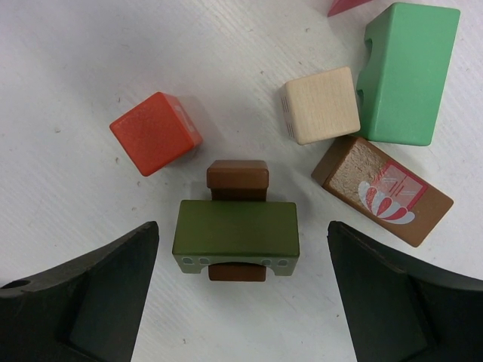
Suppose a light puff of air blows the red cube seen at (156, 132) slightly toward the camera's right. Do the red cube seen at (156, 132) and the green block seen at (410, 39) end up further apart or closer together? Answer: closer together
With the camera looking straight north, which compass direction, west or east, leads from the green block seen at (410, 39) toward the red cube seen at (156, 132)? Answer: west
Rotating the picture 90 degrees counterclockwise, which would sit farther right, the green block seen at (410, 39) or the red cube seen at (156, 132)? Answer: the red cube
